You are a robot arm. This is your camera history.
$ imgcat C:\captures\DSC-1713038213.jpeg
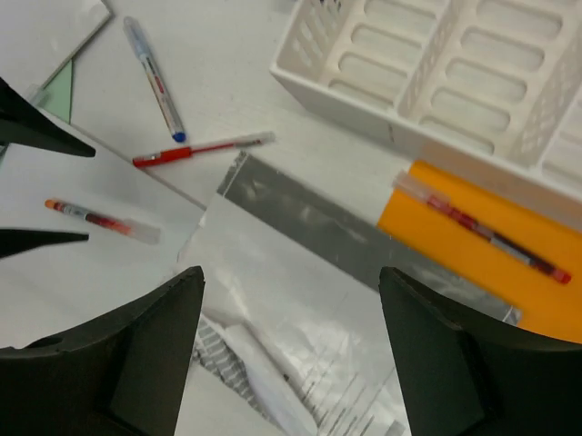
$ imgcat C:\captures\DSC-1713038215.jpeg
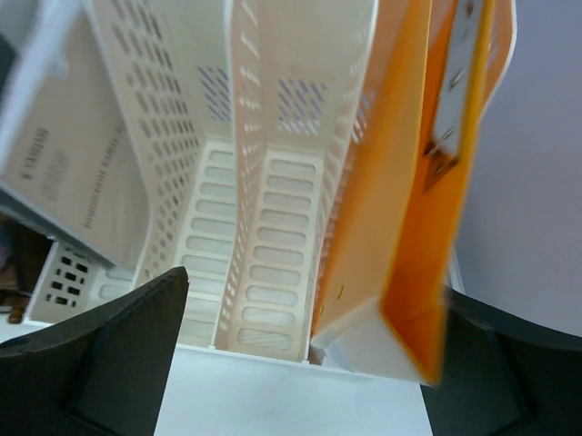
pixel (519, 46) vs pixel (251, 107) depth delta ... 51 mm
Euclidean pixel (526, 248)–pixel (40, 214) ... 403 mm
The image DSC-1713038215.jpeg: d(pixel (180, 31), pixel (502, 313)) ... 313 mm
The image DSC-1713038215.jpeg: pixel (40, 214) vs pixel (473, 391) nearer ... pixel (473, 391)
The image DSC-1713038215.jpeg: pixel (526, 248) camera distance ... 351 mm
